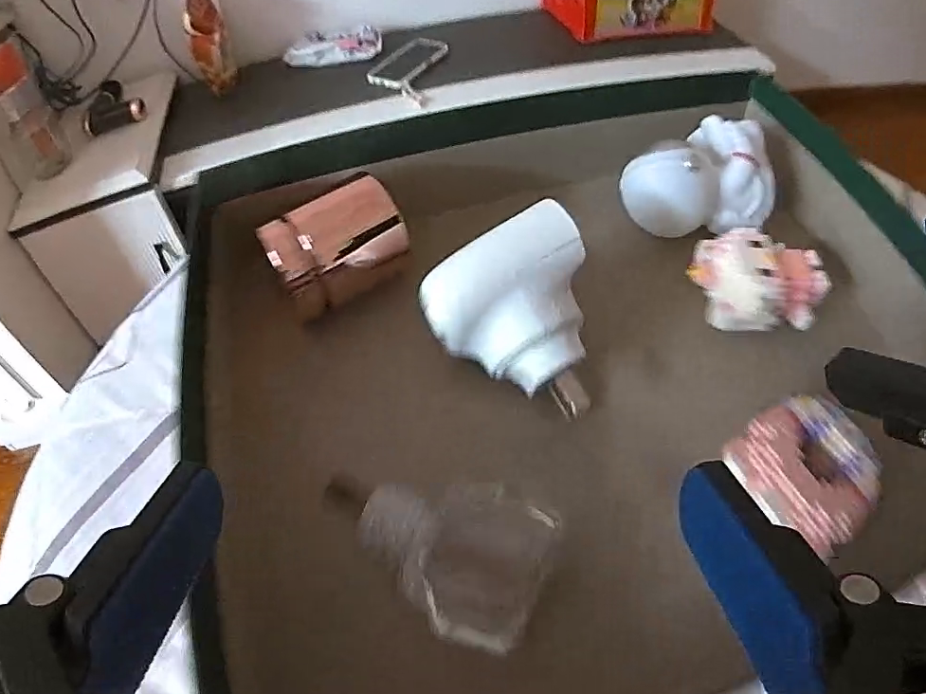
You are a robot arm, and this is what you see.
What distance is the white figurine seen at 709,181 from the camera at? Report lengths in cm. I'd say 22.5 cm.
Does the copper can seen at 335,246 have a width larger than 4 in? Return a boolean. False
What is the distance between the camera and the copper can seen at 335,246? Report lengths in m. Depth: 0.213 m.
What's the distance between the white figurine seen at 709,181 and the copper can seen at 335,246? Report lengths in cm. That's roughly 15.5 cm.
